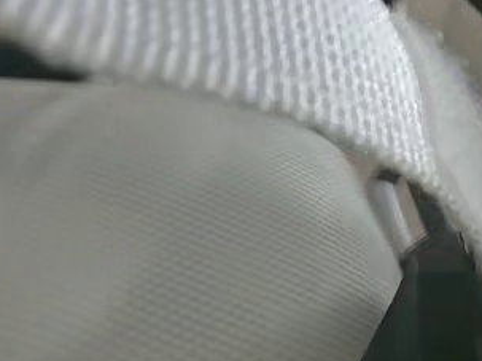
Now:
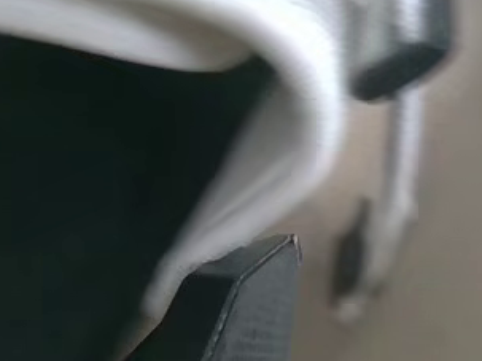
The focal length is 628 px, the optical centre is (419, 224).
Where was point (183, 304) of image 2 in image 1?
on the gripper
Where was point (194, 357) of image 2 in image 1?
on the gripper
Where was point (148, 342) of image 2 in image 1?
on the gripper
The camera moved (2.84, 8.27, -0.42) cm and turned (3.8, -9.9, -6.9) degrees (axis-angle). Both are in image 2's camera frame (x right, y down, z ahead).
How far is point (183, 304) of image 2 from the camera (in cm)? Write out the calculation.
In image 1: it moves with the camera, so can't triangulate
Depth by eye ≈ 7.1 cm
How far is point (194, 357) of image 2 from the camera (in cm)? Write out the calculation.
In image 1: it moves with the camera, so can't triangulate
Depth by eye ≈ 6.3 cm
